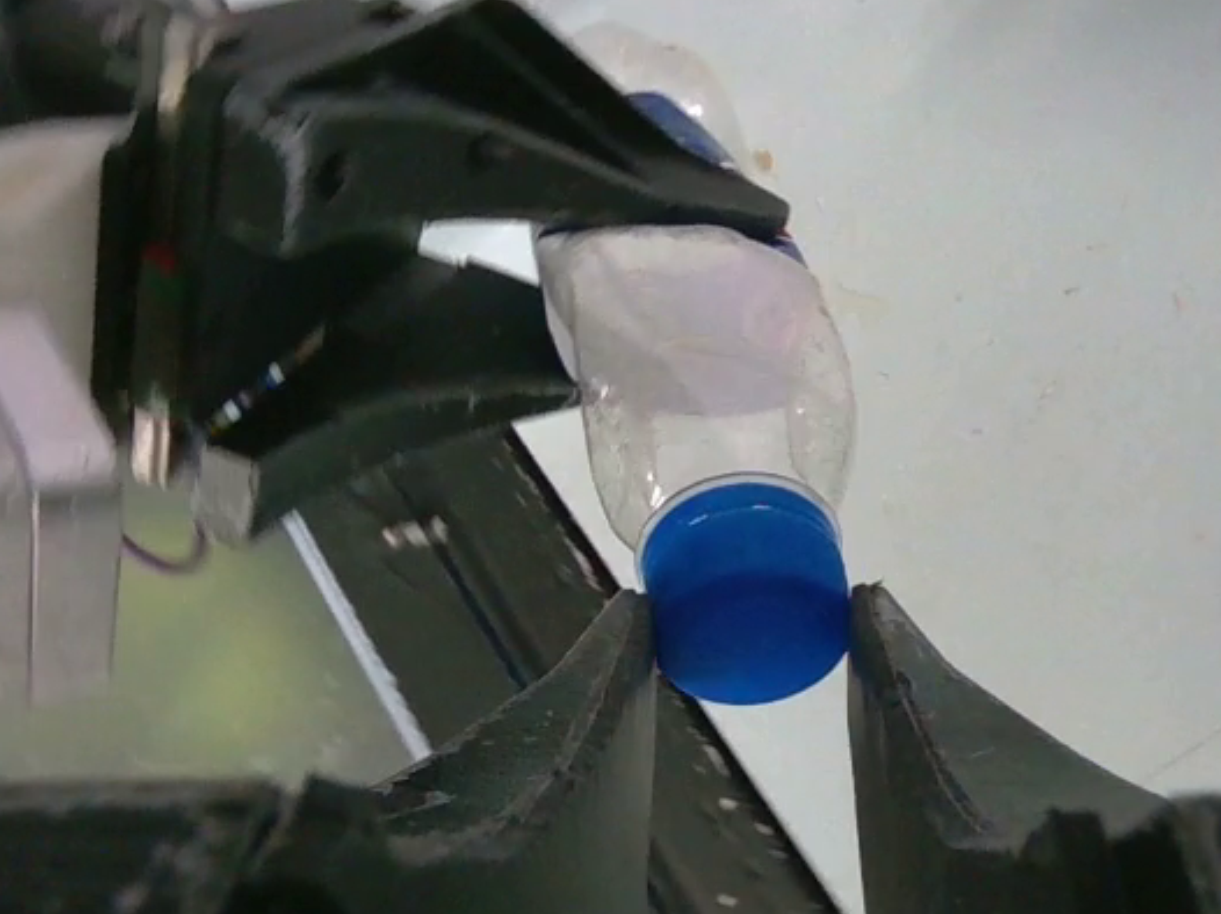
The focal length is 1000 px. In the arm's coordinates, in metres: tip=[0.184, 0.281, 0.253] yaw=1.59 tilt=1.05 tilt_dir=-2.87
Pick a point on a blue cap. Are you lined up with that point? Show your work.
Blue cap: at (746, 585)
Spot straight below the gripper: (753, 603)
Offset right in the image ~ 0.006 m
Offset up in the image ~ 0.002 m
Image right, in the arm's axes = (cos(yaw), sin(yaw)) = (cos(1.59), sin(1.59)) = (-0.019, 1.000)
Image up, in the arm's axes = (-sin(yaw), cos(yaw)) = (-1.000, -0.019)
Move = offset right * image right + offset up * image up = 0.006 * (-0.019, 1.000) + 0.002 * (-1.000, -0.019) = (-0.002, 0.006) m
New position = tip + move = (0.184, 0.281) + (-0.002, 0.006) = (0.182, 0.287) m
Length of the move = sqrt((-0.002)**2 + 0.006**2) = 0.006 m
Lined up (within 0.02 m)? 0.006 < 0.02, so yes
